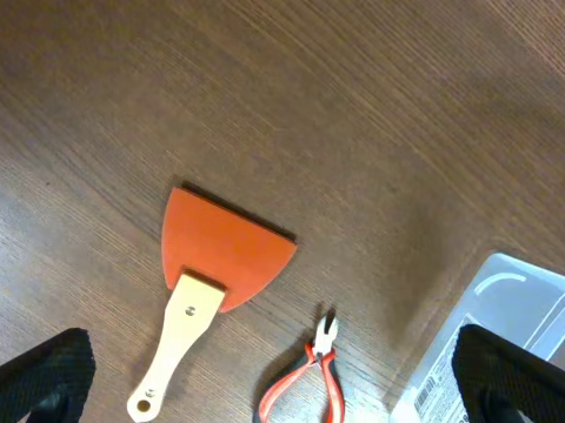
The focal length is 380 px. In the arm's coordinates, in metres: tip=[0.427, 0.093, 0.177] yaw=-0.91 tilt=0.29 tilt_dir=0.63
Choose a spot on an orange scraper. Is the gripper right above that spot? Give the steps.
Orange scraper: at (212, 264)
Spot straight below the gripper: (273, 216)
Error right in the picture ≈ -0.043 m
Error up in the picture ≈ -0.035 m
Picture right, in the arm's axes = (cos(yaw), sin(yaw)) = (cos(-0.91), sin(-0.91)) = (0.614, -0.790)
Picture up, in the arm's axes = (-sin(yaw), cos(yaw)) = (0.790, 0.614)
Move = error right × picture right + error up × picture up = -0.043 × (0.614, -0.790) + (-0.035) × (0.790, 0.614) = (-0.054, 0.012) m
Target = tip + move = (0.427, 0.093) + (-0.054, 0.012) = (0.373, 0.105) m
Distance to move = √((-0.054)² + 0.012²) = 0.055 m
Lined up (within 0.02 m)? 0.055 ≥ 0.02, so no
